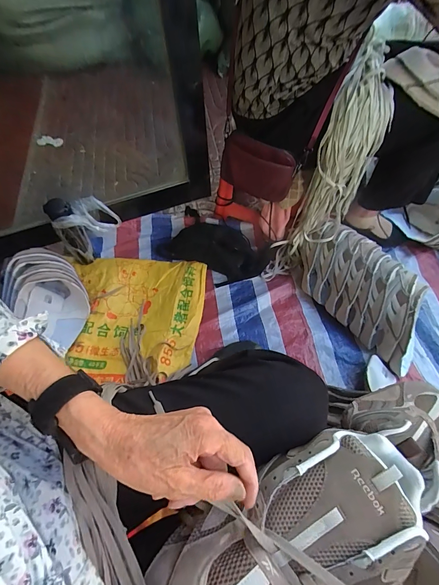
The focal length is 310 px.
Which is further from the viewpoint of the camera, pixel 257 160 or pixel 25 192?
pixel 25 192

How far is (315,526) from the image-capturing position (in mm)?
267

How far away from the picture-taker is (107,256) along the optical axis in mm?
1025

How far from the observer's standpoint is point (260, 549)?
26.4 cm

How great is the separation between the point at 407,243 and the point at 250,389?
967mm

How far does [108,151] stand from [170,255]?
0.620 m

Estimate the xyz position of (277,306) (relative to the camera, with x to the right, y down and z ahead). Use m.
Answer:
(0.171, 0.040, 0.908)

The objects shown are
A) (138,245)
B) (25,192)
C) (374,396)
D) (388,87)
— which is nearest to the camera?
(374,396)

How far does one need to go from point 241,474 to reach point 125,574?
0.138 m

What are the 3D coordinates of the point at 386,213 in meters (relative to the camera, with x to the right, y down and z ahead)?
(0.586, -0.277, 1.084)

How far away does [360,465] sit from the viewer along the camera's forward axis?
0.284 m

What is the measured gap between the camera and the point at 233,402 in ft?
1.069

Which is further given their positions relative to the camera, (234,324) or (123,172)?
(123,172)

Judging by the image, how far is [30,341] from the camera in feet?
0.921

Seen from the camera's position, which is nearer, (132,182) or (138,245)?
(138,245)

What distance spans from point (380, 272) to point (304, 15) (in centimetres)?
57.9

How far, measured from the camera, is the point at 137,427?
0.254 m

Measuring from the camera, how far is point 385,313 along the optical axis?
31.14 inches

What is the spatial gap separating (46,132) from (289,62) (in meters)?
1.194

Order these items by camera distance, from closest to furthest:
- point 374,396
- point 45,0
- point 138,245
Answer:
point 374,396, point 138,245, point 45,0

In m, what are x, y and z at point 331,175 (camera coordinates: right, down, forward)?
(0.273, -0.286, 0.754)

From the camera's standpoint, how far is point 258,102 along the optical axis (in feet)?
2.230

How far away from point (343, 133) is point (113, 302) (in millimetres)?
730
